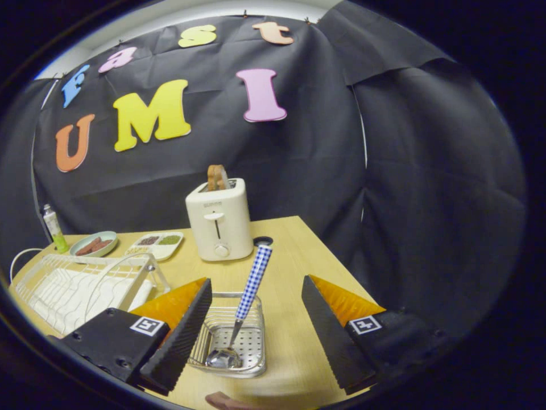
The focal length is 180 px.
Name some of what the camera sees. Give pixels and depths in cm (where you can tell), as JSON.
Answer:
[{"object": "wire basket", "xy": [252, 341]}, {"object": "white dish rack", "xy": [76, 285]}, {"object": "spoon", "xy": [249, 292], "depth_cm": 13.3}, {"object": "toaster", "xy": [219, 225], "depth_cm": 34.1}]

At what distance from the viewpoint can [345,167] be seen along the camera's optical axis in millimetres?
757

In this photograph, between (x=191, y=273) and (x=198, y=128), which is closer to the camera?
(x=191, y=273)

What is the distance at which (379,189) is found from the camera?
69.9 centimetres

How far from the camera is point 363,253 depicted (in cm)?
83.9

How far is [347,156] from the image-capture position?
74.5 centimetres

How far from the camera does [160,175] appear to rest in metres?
0.592

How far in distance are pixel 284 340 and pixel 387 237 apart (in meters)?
0.689

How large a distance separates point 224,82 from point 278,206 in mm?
640

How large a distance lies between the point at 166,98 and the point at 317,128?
2.086 feet

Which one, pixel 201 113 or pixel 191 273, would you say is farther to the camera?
pixel 201 113

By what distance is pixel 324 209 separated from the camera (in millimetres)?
788

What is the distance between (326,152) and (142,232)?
831 millimetres

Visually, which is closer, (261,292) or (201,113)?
(261,292)

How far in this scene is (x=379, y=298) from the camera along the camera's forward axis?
2.173 ft

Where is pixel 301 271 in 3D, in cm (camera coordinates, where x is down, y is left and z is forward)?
(15.0, -5.9, 34.1)

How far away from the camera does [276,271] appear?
346 millimetres

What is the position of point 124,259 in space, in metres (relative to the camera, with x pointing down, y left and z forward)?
(0.112, 0.262, 0.232)
